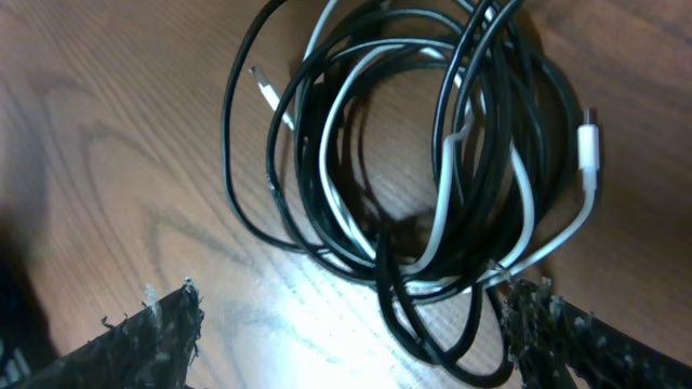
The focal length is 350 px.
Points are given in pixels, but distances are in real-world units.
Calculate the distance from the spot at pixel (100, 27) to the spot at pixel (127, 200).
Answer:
15.3cm
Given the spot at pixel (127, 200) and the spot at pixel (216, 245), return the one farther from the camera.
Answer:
The spot at pixel (127, 200)
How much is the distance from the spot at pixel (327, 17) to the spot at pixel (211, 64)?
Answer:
9.9cm
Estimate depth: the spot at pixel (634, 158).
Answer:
13.6cm
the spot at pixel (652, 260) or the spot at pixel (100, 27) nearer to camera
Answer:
The spot at pixel (652, 260)
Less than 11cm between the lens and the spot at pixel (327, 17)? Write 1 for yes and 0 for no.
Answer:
0
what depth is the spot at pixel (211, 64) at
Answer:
23.5cm
